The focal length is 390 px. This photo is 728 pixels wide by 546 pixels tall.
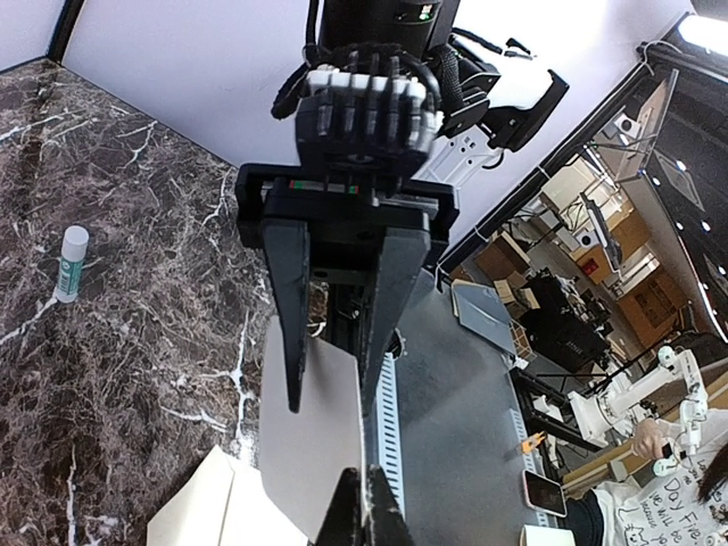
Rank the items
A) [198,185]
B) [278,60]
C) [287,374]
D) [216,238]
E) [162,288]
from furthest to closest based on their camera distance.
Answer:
[278,60], [198,185], [216,238], [162,288], [287,374]

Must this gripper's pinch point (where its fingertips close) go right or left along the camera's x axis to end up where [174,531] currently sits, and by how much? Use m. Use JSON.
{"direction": "left", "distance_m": 0.144}

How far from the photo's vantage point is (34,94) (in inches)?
17.45

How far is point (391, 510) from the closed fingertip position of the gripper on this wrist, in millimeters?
24

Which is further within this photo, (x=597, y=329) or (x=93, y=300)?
(x=597, y=329)

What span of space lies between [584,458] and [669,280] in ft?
11.714

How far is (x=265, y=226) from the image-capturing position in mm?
155

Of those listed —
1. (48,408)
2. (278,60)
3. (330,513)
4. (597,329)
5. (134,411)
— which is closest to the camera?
(330,513)

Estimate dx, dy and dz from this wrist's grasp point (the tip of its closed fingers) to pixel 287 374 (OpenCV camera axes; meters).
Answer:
(-0.030, -0.013, 0.061)

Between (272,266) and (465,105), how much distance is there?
171 mm

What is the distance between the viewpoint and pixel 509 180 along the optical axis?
0.777 m

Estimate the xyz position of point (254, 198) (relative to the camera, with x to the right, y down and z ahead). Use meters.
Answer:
(-0.046, -0.035, 0.173)

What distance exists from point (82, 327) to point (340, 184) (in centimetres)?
31.8

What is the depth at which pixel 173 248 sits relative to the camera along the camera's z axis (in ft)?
1.542

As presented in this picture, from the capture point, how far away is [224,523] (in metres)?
0.286

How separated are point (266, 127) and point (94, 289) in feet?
1.563

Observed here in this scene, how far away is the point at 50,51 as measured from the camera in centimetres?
54.4

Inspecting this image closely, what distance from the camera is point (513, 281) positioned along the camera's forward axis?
3673 mm

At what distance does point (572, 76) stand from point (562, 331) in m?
3.173

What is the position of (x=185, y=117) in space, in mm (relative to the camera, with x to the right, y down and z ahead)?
(-337, -314, 689)

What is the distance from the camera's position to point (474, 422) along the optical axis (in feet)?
2.077

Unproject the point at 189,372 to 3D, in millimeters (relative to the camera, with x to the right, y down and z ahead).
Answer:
(-172, 102, 374)

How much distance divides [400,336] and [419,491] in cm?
27.9

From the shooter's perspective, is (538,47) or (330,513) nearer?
(330,513)

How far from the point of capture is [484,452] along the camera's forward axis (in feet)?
1.944

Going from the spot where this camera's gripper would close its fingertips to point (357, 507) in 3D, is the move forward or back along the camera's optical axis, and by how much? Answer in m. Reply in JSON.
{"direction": "back", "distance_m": 0.020}

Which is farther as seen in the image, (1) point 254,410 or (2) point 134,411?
(1) point 254,410
